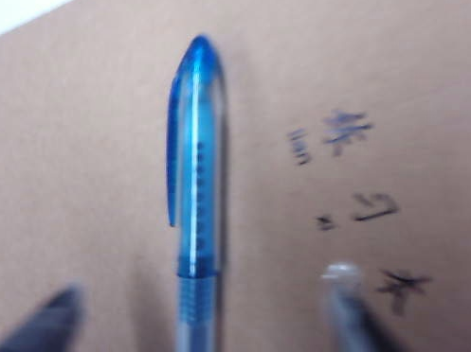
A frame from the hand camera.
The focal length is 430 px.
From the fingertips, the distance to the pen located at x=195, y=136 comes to 0.04 m.
